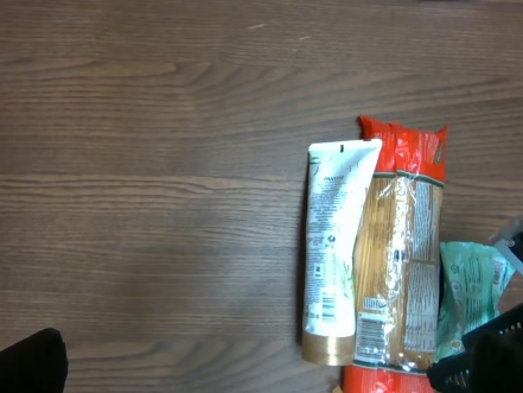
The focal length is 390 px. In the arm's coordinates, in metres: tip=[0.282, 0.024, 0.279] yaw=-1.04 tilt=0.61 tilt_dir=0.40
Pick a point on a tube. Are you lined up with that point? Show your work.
Tube: at (343, 160)
Going straight down, the gripper lands at: (234, 293)
Gap right in the image ≈ 0.102 m
Gap up in the image ≈ 0.128 m
Image right, in the arm's axes = (cos(yaw), sin(yaw)) = (cos(-1.04), sin(-1.04)) = (0.506, -0.862)
Image up, in the arm's axes = (-sin(yaw), cos(yaw)) = (0.862, 0.506)
Move = gap right × image right + gap up × image up = 0.102 × (0.506, -0.862) + 0.128 × (0.862, 0.506) = (0.162, -0.023) m
Goal = tip + move = (0.282, 0.024) + (0.162, -0.023) = (0.444, 0.001) m
Length of the move = √(0.162² + (-0.023)²) = 0.164 m
Lined up (within 0.02 m)? 0.164 ≥ 0.02, so no
